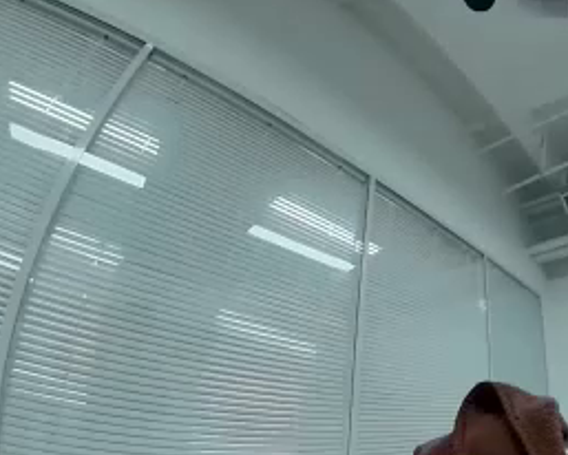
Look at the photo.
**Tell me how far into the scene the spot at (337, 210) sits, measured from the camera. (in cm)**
About 147.6 centimetres.

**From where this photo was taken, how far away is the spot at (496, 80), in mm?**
About 2074 millimetres.

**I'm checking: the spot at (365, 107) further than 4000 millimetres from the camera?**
No.

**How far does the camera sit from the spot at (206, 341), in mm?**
About 1022 millimetres.

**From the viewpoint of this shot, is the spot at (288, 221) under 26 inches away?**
No.

